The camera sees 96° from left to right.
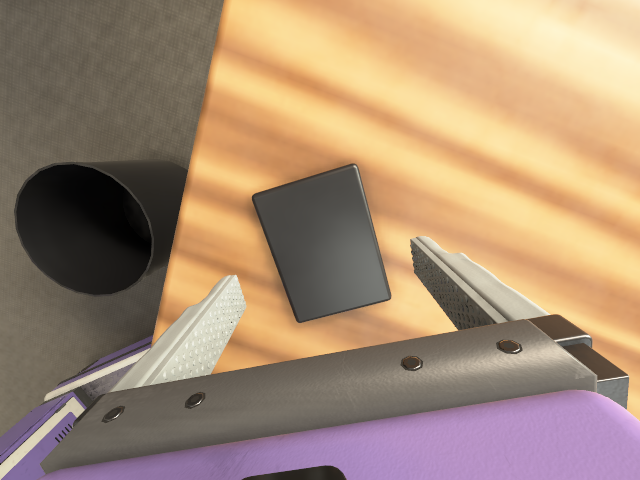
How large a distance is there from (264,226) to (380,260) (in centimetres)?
9.0

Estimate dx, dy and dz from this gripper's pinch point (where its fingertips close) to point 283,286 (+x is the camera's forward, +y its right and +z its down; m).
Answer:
(0.042, -0.032, 0.015)

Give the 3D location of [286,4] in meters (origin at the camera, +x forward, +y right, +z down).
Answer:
(0.180, -0.021, -0.147)

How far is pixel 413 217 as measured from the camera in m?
0.215

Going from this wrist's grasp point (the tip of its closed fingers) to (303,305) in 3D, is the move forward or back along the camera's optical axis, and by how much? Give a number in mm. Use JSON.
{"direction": "forward", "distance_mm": 44}

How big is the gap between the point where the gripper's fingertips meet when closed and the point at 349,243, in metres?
0.040

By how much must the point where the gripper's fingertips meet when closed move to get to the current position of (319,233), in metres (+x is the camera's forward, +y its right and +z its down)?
(0.028, -0.004, -0.026)

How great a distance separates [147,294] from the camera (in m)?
1.083

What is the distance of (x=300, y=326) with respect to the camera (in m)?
0.243

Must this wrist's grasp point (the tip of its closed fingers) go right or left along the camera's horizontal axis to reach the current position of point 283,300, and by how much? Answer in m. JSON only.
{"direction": "left", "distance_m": 0.033}

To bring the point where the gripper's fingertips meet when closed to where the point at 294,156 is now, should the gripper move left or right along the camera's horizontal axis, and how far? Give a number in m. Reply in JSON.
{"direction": "left", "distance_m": 0.021}

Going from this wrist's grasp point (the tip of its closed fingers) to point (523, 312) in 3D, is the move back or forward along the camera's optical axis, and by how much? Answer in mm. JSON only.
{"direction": "back", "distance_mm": 97}

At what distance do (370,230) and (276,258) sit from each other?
0.073 metres

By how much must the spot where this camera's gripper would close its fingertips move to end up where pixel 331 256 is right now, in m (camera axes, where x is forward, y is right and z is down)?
(0.032, 0.005, -0.009)

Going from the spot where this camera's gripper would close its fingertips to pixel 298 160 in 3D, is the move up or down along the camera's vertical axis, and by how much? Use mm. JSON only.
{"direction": "up", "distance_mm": 78}

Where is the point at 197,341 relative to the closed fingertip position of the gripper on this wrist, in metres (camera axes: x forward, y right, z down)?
(-0.057, -0.057, 0.023)

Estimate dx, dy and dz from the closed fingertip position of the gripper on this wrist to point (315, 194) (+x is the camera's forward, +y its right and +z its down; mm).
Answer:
(20, -6, -54)

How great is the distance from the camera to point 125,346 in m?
1.149

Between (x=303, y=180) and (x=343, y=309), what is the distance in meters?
0.105

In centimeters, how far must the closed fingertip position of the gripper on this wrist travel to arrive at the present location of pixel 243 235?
7.7
